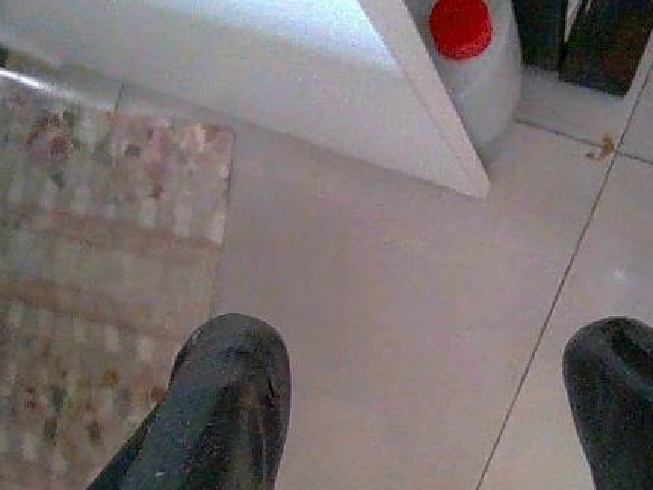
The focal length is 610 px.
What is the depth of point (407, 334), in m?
0.656
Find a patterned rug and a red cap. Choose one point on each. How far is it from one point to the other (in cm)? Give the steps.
Patterned rug: at (89, 242), depth: about 77.7 cm
Red cap: at (460, 15), depth: about 39.7 cm
Difference across the image: about 43.9 cm
Depth difference = 77.7 - 39.7 = 38.0 cm
Straight-line distance = sqrt(difference across the image^2 + depth difference^2) = sqrt(43.9^2 + 38.0^2) = 58.1 cm
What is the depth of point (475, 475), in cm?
64.7
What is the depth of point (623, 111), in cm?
58.5
